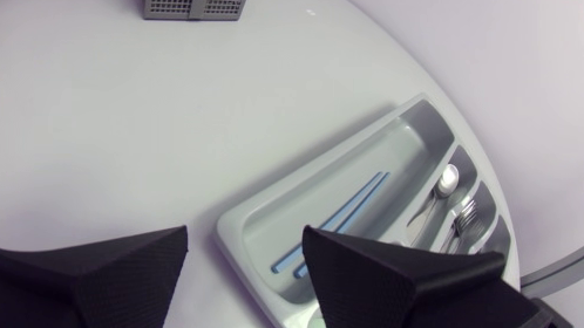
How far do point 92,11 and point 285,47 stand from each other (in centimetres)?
29.5

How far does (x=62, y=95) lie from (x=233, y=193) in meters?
0.198

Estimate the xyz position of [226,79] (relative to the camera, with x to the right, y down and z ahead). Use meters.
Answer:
(-0.071, -0.095, 0.281)

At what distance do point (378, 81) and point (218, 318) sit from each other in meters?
0.423

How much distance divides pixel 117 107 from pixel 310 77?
0.794 feet

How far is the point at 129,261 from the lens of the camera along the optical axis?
5.8 centimetres

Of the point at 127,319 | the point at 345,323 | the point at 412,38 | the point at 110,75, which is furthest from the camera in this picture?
the point at 412,38

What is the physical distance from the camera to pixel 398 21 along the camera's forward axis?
0.619 metres

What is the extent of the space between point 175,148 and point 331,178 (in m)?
0.150

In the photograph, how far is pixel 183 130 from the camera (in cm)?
22.4

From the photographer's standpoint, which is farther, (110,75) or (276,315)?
(110,75)

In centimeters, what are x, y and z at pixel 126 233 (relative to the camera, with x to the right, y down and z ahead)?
(-11.7, 5.1, 16.0)

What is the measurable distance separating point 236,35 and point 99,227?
11.72 inches

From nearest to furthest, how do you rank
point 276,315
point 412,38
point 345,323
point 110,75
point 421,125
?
point 345,323 → point 276,315 → point 110,75 → point 421,125 → point 412,38

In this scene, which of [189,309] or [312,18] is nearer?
[189,309]

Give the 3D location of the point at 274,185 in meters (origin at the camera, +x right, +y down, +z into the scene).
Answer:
(-0.012, 0.015, 0.190)

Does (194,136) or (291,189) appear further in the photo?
(194,136)

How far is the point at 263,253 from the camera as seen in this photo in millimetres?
197

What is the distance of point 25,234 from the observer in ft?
0.381

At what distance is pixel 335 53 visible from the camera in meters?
0.422

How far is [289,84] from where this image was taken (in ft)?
1.047

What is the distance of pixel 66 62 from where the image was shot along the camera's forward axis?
19.8cm

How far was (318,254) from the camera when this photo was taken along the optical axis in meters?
0.099
